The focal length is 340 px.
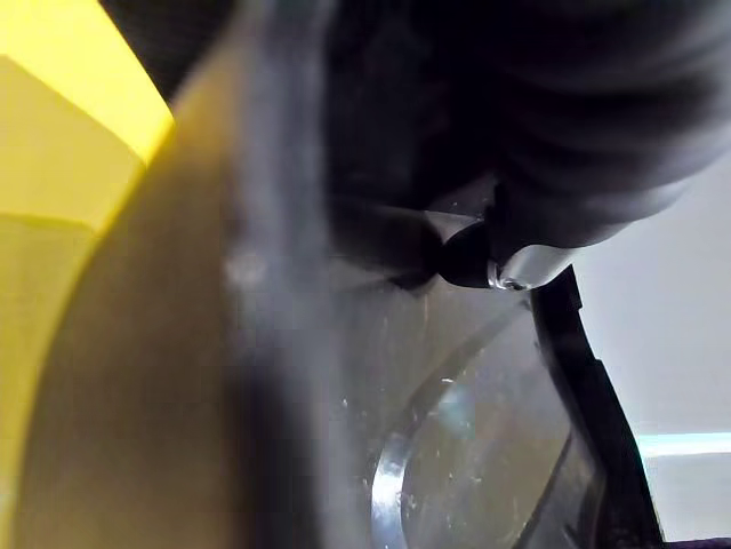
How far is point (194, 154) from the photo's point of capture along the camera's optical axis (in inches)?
2.72

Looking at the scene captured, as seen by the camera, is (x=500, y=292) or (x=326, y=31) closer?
(x=326, y=31)

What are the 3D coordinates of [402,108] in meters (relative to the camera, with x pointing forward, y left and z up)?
(0.065, -0.005, 0.033)

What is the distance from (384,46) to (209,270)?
1.96 inches

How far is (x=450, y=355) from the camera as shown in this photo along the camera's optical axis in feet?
0.38

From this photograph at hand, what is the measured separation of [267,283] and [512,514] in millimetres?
110

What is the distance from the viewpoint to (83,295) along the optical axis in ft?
0.21

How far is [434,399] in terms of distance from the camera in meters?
0.11

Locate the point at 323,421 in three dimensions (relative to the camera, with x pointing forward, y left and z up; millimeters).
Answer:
(71, 10, -28)

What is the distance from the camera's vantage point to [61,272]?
0.06 metres

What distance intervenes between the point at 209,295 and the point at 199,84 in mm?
39

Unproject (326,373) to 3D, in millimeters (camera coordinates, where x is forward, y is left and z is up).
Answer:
(75, 10, -19)

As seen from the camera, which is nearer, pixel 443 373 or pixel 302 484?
pixel 302 484

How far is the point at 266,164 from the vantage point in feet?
0.24

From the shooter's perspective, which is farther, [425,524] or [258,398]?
[425,524]

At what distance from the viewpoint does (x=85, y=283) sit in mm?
66

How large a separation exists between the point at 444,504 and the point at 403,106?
0.329 ft

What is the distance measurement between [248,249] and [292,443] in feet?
0.12

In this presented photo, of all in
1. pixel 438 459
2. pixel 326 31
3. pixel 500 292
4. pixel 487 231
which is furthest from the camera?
pixel 500 292

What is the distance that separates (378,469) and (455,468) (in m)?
0.03

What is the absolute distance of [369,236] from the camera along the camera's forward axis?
90 mm

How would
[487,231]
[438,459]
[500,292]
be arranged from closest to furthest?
[487,231]
[438,459]
[500,292]

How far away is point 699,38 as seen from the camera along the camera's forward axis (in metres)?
0.03
